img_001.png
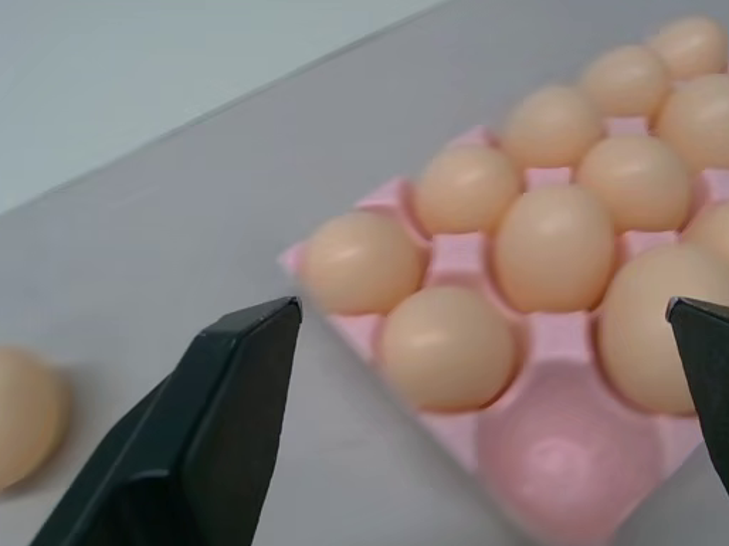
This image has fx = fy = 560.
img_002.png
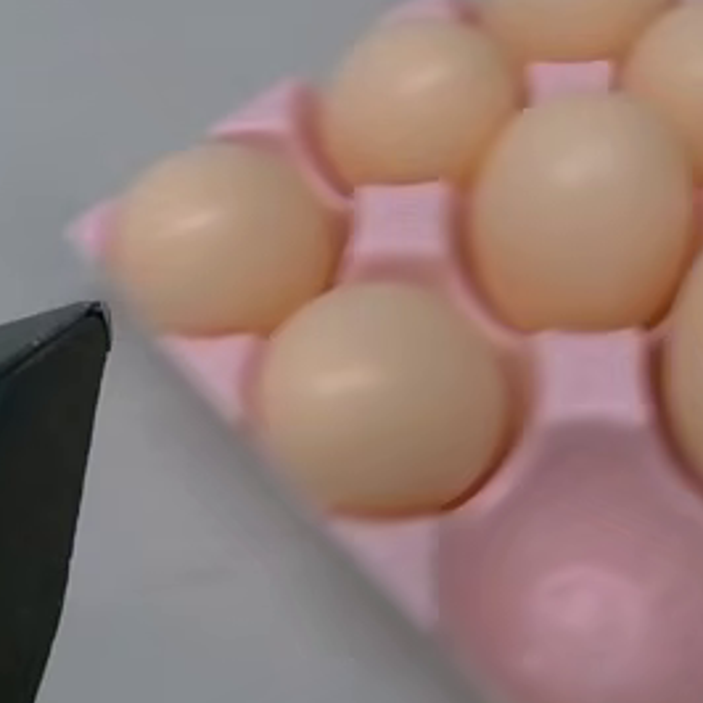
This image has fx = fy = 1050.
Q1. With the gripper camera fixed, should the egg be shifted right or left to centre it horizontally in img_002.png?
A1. left

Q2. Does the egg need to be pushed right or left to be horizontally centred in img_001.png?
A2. left

